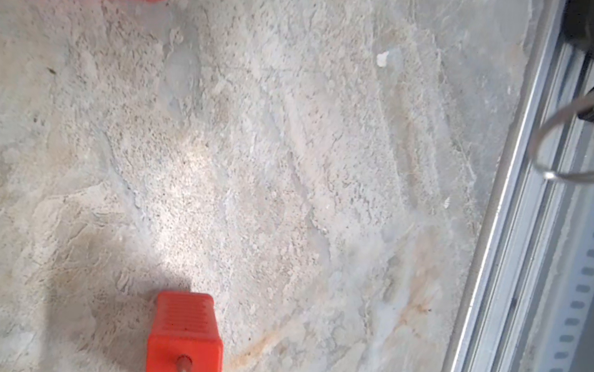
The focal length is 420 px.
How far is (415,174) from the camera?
22.8 cm

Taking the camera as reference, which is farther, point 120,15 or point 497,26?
point 497,26

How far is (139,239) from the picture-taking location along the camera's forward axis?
0.454ft

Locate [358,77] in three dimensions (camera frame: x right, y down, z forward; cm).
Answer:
(2.2, -4.2, 19.5)

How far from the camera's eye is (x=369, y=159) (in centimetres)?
20.6

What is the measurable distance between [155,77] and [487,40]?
0.17 meters

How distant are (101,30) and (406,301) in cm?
19.2

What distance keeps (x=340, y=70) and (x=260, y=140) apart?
0.05 m

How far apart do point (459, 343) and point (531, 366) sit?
78mm

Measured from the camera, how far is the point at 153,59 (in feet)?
0.44

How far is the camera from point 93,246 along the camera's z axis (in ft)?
0.42

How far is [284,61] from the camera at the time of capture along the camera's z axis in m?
0.17

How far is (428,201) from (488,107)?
57 mm

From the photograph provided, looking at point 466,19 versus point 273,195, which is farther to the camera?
point 466,19

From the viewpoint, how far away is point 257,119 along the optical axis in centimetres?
16.4

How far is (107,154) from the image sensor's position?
12.8 centimetres

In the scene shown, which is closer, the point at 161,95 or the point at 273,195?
the point at 161,95

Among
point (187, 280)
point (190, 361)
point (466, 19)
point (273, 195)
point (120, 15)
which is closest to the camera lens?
point (190, 361)

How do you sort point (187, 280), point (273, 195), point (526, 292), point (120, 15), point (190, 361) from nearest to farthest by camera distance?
point (190, 361), point (120, 15), point (187, 280), point (273, 195), point (526, 292)

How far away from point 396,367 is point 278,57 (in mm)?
167

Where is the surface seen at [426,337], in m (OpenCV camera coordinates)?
(0.066, 0.079, 0.256)

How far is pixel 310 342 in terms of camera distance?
0.20 meters

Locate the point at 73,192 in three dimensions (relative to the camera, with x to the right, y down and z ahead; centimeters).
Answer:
(-7.1, 0.1, 12.1)
